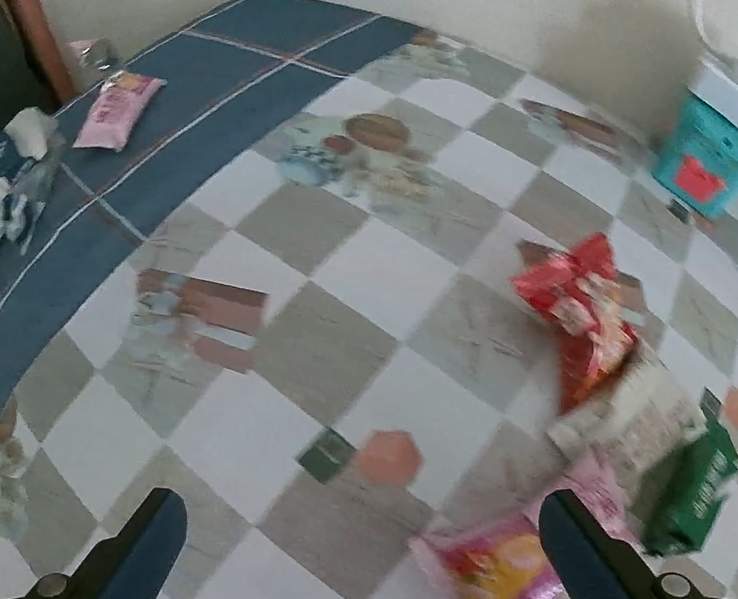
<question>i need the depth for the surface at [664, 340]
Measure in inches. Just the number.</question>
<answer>9</answer>
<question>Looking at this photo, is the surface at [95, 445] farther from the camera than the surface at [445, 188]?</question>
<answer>no</answer>
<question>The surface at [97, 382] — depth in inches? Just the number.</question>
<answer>9</answer>
